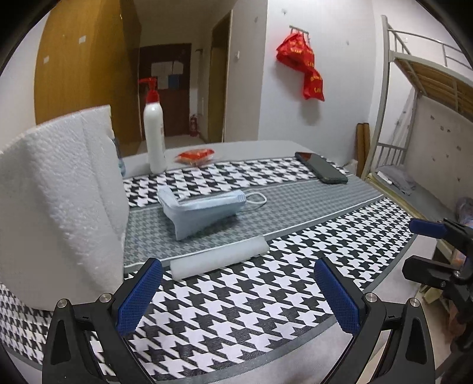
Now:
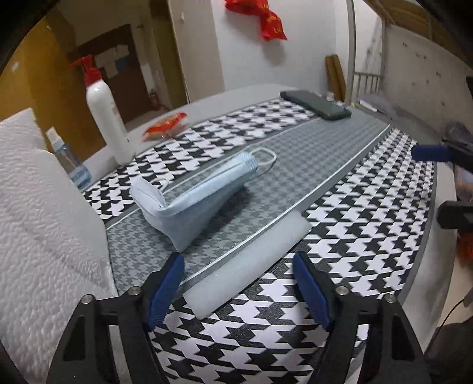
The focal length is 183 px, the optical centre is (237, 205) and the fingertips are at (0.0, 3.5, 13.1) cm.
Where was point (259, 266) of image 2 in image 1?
[223, 262]
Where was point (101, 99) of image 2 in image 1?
[154, 118]
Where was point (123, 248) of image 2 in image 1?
[138, 227]
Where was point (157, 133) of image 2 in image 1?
[187, 159]
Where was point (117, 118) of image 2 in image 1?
[162, 137]
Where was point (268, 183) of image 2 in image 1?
[253, 216]
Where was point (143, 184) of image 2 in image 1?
[167, 189]
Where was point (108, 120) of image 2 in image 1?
[155, 137]
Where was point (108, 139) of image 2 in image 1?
[150, 150]
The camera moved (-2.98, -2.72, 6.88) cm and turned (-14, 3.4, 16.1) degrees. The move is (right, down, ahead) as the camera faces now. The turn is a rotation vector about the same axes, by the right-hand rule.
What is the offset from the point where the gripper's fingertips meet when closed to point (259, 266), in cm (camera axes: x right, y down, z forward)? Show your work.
Same point in image 1: (223, 262)
Lens distortion: small
With the camera's turn undone = (223, 262) rotated by (14, -3.4, -16.1) degrees = (223, 219)
Shift in y = 219 - 266 = -47 px
Pixels from centre = 219 - 205 = 14 px
Depth = (focal length * move down - pixels from centre * move ahead) / shift = (183 * (-2.72) - 14 * 6.88) / (-47) = (-497.76 - 96.32) / (-47) = -594.08 / (-47) = 12.6 cm
Right of the camera ≈ 1.6 cm
Down from the camera ≈ 4.4 cm
Offset = (right, down, depth) - fingertips = (1.6, 4.4, 12.6) - (0.0, 3.5, 13.1) = (1.6, 0.9, -0.5) cm
Between the fingers? yes
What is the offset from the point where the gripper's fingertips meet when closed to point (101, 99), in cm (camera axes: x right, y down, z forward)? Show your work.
Same point in image 1: (154, 118)
Lens distortion: too large to triangulate
Estimated depth ≈ 16.6 cm
Right of the camera ≈ -19.0 cm
Down from the camera ≈ -14.8 cm
Offset = (right, down, depth) - fingertips = (-19.0, -14.8, 16.6) - (0.0, 3.5, 13.1) = (-19.0, -18.3, 3.5) cm
Between the fingers? no
